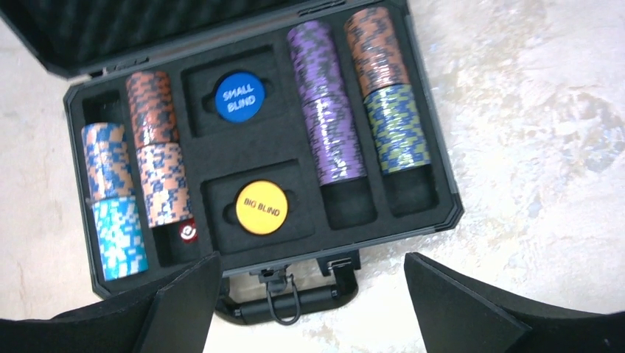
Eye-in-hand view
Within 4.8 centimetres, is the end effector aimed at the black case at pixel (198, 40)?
No.
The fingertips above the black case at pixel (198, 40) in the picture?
No.
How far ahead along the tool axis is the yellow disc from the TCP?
12.1 centimetres.
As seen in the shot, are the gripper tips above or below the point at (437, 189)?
Below.
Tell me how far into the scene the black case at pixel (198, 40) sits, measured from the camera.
29.2 centimetres.
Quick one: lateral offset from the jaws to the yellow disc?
4.8 centimetres left.
